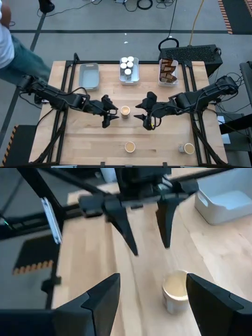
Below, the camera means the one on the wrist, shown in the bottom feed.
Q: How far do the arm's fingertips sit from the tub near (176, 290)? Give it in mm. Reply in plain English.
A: Straight-line range from the fingertips to the tub near (176, 290): 166 mm.
